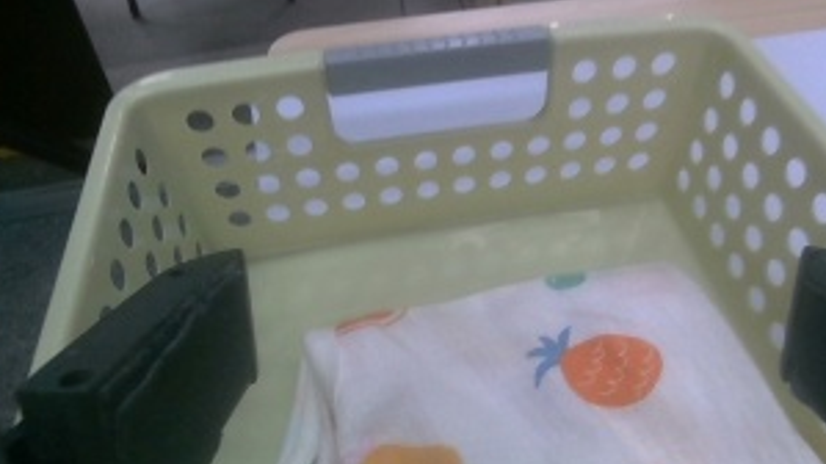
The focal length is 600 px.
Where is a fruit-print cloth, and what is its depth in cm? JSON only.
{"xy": [542, 426], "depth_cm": 17.9}
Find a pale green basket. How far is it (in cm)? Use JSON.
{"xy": [678, 164], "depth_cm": 24.8}
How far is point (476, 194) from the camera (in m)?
0.247
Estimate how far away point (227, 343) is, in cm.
8.6
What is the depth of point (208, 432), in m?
0.080
